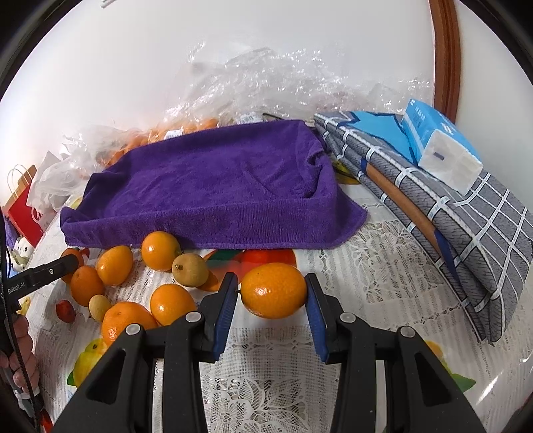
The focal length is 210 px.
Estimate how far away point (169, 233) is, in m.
0.161
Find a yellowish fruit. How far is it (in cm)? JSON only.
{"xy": [189, 268], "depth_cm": 13.3}
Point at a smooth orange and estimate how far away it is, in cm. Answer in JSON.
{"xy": [272, 289], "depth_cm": 10.0}
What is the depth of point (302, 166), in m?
0.215
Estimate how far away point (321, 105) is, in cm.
33.2
